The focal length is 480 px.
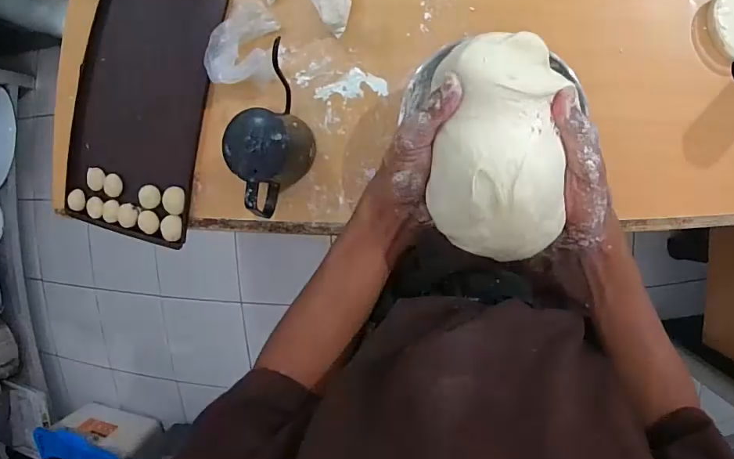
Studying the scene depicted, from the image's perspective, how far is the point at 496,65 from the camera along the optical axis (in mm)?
293

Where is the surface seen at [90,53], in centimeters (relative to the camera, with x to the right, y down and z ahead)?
(-45.7, -24.8, 64.0)

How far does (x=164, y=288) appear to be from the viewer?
4.816 ft

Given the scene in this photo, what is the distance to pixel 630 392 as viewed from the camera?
1.114ft

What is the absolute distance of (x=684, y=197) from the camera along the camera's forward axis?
1.903ft

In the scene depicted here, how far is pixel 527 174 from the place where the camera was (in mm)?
300

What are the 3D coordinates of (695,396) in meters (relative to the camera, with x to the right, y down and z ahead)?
(0.270, 0.159, 0.330)

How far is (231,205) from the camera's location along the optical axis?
65.6 centimetres

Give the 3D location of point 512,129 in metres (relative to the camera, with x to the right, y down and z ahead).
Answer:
(0.093, -0.064, 0.295)

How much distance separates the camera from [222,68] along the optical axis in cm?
57.8

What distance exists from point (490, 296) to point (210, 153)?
0.44 m

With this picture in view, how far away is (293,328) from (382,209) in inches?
4.83

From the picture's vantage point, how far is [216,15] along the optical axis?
61.2 centimetres

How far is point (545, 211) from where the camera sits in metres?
0.32
